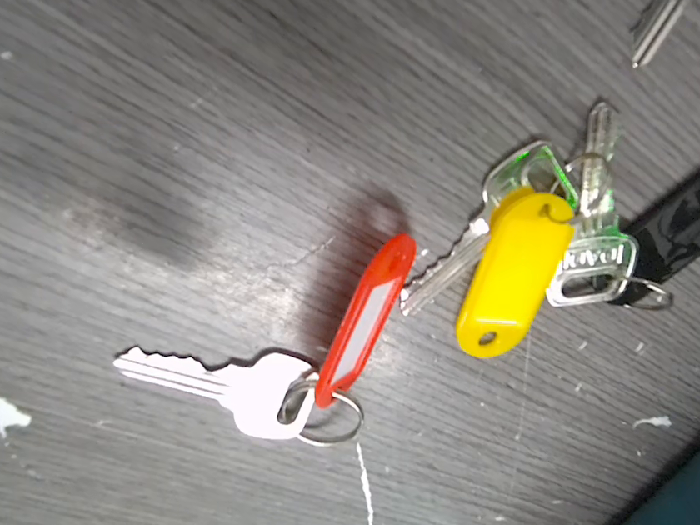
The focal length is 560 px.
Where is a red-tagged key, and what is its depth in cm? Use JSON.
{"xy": [387, 274], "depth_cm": 13.5}
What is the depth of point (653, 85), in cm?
13.4
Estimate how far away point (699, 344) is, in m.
0.183
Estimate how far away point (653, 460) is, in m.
0.209
